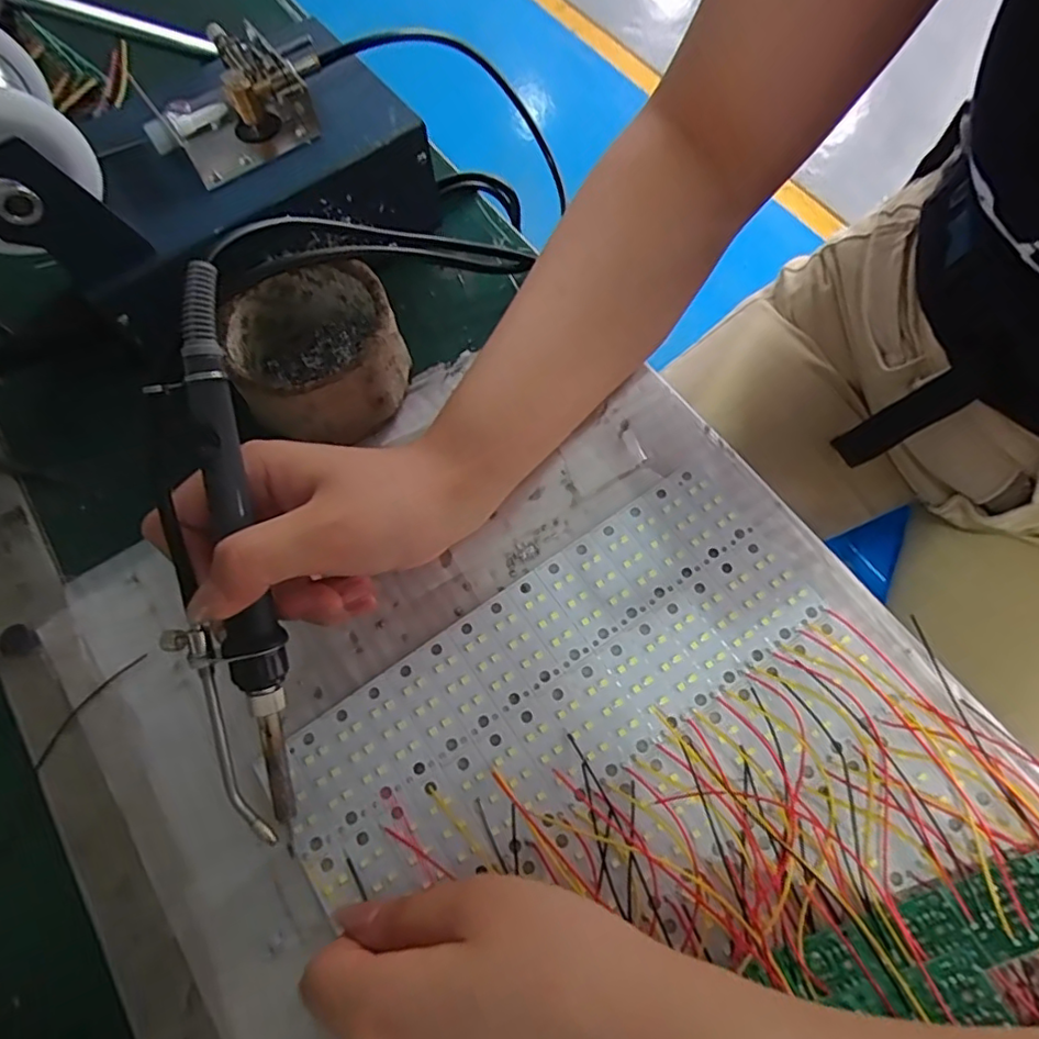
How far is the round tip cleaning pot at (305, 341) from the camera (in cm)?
31.3
